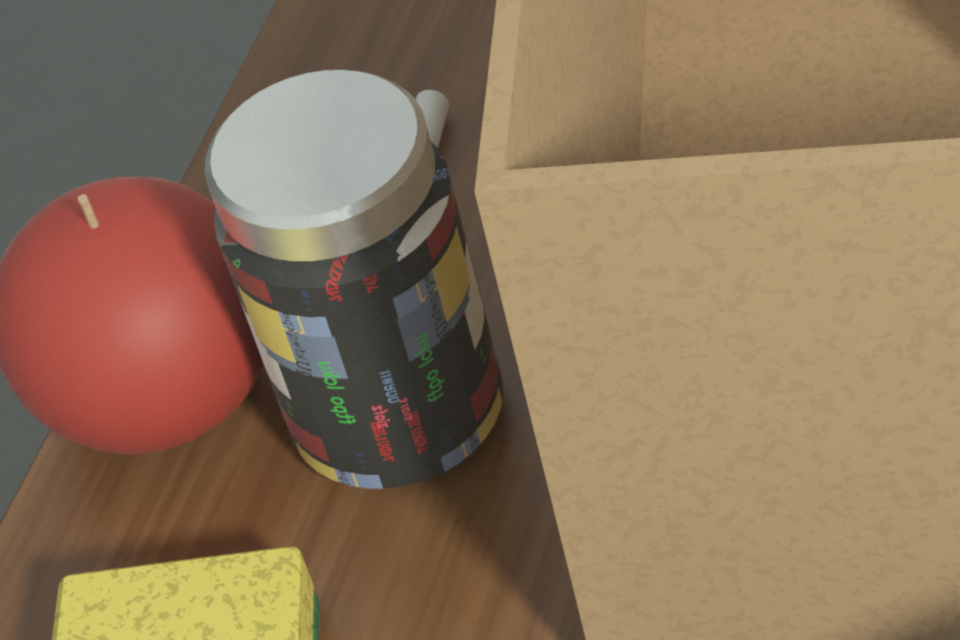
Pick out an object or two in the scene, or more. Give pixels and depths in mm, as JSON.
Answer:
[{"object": "jar", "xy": [355, 277], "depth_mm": 540}]

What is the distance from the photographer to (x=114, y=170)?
6.829ft

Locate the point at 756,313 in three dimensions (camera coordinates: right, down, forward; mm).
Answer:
(55, -1, 449)

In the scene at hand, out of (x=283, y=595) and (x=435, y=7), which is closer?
(x=283, y=595)

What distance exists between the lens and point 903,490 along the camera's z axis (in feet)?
1.601

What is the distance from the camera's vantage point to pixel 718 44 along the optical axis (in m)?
0.697

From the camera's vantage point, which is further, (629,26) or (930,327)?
(629,26)

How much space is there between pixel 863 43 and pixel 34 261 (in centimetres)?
26.2

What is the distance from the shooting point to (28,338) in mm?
586

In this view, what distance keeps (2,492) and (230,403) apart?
1.280 meters

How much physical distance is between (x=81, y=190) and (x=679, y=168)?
0.766ft

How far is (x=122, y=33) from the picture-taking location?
7.272ft

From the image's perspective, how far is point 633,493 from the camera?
49.7 centimetres

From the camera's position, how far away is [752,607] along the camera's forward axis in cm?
52.5

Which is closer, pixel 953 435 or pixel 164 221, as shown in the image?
pixel 953 435

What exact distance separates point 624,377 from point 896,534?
0.079m

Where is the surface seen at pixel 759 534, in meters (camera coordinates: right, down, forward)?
(0.063, 0.048, 0.504)

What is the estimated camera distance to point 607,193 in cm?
42.7
